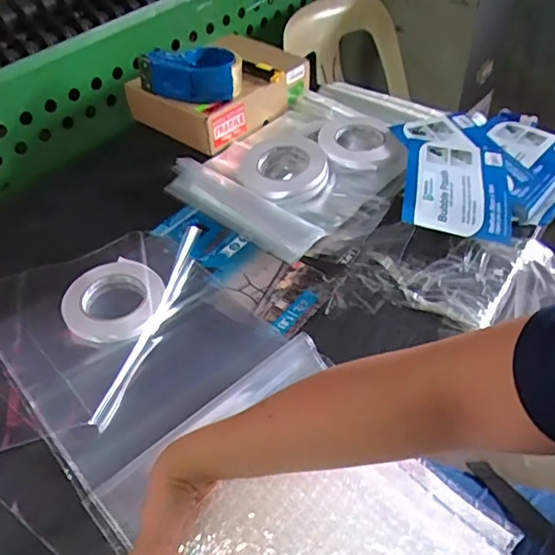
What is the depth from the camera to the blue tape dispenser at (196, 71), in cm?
88.9
